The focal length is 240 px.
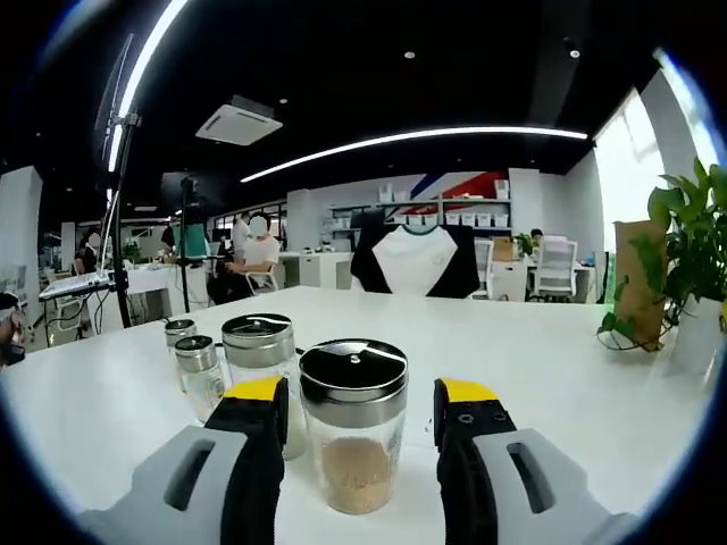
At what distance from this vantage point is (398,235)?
93.8 centimetres

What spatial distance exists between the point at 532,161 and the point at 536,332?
503.4 cm

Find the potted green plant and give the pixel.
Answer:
(693, 261)

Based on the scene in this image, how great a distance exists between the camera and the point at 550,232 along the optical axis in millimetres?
3512

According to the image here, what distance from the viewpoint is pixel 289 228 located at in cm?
527.6

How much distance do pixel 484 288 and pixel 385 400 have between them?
89.86 inches

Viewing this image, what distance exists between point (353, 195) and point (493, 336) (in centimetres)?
524.9

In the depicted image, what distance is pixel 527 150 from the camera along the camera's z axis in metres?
3.47

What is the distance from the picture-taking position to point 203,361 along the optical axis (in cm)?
18.1

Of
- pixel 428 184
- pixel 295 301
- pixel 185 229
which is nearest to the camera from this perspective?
pixel 295 301

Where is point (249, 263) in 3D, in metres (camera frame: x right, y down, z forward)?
(-1.186, -0.088, 2.355)

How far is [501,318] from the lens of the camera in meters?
0.52

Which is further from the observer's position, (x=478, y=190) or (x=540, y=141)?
(x=478, y=190)

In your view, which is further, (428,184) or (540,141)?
(428,184)

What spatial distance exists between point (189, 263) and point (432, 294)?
1917 mm

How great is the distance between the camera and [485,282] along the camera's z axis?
2.04 meters

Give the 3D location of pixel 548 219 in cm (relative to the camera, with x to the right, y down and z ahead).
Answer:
(360.1, -101.5, 351.1)

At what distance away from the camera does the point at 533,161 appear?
356.5cm
